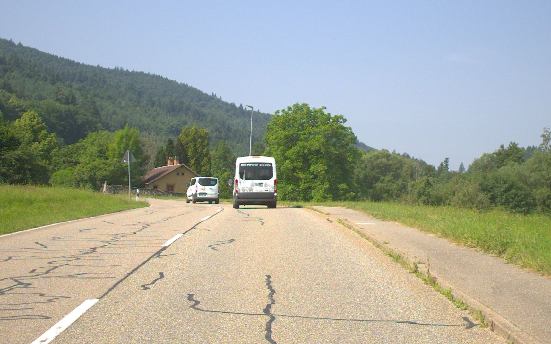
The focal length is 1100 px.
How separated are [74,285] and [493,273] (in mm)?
5241

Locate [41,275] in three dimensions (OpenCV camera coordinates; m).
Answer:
(-3.01, 1.33, 14.20)

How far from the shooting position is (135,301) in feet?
37.7

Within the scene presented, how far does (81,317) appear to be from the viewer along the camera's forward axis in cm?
1028

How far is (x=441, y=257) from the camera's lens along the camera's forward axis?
16166 mm

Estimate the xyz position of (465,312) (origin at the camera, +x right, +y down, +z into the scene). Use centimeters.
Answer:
(187, 137, 1086)

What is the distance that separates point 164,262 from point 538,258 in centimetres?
541

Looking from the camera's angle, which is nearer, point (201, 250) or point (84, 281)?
point (84, 281)

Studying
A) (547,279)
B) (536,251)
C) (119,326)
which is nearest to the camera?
(119,326)

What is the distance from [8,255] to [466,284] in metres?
8.21

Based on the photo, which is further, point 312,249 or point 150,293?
point 312,249

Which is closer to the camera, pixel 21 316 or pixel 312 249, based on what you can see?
pixel 21 316

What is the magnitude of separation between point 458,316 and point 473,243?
321 inches

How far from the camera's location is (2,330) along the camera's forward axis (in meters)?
9.50

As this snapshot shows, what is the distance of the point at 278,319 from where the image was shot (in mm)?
10332

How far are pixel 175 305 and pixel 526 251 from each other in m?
6.31

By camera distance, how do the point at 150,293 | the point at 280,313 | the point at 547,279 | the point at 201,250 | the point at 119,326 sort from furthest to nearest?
1. the point at 201,250
2. the point at 547,279
3. the point at 150,293
4. the point at 280,313
5. the point at 119,326

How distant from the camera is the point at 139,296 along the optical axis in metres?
11.9

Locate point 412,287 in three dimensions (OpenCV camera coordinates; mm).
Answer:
(1617, 1356, 12956)

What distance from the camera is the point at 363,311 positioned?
10922mm

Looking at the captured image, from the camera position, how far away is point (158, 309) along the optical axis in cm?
1101

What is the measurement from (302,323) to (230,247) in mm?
9324

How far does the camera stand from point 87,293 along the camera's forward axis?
12.2 metres
